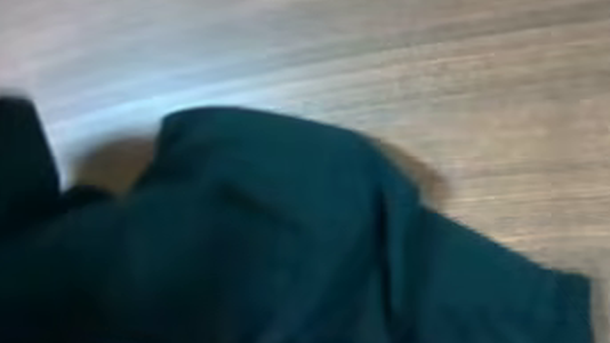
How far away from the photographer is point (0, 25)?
600 mm

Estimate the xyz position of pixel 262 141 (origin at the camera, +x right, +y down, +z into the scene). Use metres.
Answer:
(-0.030, -0.022, 0.438)

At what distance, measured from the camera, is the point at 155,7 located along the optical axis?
0.523 metres

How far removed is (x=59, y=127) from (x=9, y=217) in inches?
6.36

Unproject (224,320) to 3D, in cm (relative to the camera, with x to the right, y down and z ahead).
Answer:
(-5.3, 10.1, 39.4)

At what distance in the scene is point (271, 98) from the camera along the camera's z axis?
46.1 cm

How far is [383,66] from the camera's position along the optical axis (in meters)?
0.426

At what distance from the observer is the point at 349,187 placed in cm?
40.8

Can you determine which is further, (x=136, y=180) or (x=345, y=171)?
(x=136, y=180)

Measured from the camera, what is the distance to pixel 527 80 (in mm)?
380

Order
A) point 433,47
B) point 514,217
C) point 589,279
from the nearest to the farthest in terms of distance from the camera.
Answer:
point 589,279 < point 514,217 < point 433,47

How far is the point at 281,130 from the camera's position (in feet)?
1.440

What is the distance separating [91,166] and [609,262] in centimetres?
42.2

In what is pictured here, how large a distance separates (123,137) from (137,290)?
178mm

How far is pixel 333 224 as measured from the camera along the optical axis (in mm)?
402

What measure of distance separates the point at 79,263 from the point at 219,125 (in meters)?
0.141

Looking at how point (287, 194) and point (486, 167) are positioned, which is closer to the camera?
point (486, 167)

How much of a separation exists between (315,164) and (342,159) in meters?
0.020

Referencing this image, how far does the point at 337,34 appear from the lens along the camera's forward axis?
0.446m

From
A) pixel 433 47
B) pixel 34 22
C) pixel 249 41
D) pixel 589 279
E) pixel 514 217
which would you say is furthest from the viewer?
pixel 34 22

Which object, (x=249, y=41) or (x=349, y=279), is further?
(x=249, y=41)

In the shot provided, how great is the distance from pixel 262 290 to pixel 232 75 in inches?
7.07

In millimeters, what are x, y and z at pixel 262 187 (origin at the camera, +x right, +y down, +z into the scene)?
(-29, 12, 422)
